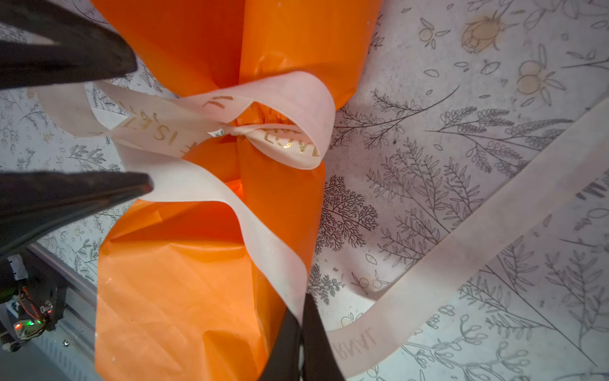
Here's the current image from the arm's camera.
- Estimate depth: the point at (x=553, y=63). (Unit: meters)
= 0.118
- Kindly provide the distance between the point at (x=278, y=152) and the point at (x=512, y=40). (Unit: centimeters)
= 14.9
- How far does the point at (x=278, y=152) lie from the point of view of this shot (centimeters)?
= 10.7
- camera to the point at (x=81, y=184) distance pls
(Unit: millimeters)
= 63
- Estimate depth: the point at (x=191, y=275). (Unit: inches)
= 4.6
